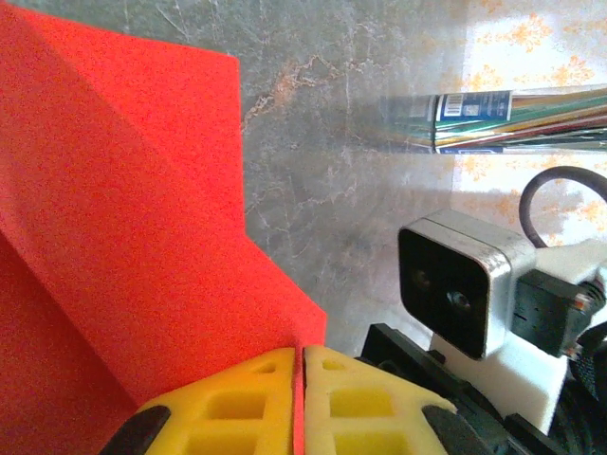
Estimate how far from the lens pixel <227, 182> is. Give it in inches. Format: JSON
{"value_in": 4.2}
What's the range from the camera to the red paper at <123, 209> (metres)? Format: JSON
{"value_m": 0.064}
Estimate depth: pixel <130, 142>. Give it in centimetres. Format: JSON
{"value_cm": 6.6}
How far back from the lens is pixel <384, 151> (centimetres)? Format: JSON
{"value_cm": 25.1}
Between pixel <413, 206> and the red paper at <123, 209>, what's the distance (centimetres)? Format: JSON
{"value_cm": 31.8}
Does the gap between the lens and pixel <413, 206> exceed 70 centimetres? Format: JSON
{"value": false}
